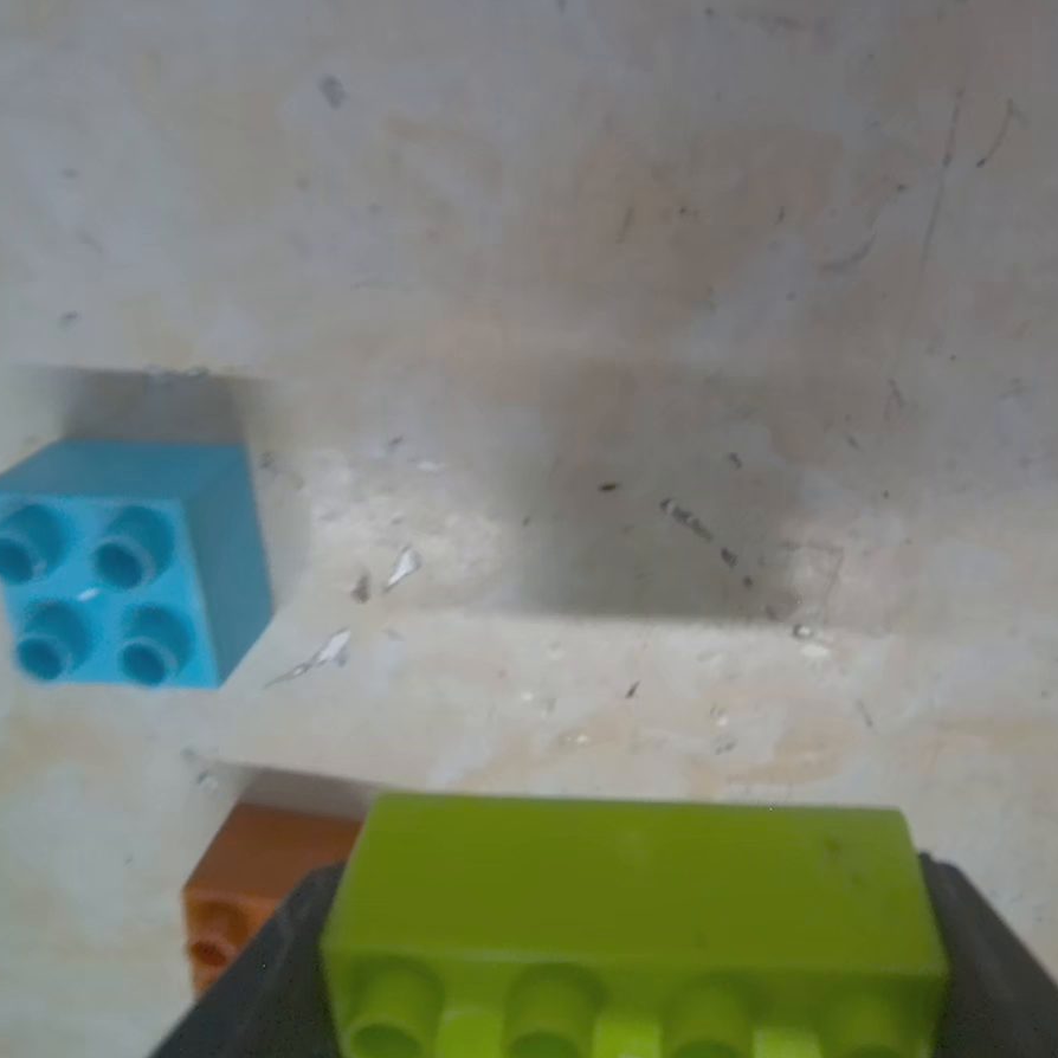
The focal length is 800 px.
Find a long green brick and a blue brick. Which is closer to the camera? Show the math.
Long green brick: pixel (554, 944), depth ≈ 7.7 cm
Blue brick: pixel (121, 530), depth ≈ 11.6 cm
Compare the depths: 7.7 < 11.6
Closer to the camera: long green brick
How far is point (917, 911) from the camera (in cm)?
8.0
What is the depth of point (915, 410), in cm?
12.4
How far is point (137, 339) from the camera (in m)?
0.129
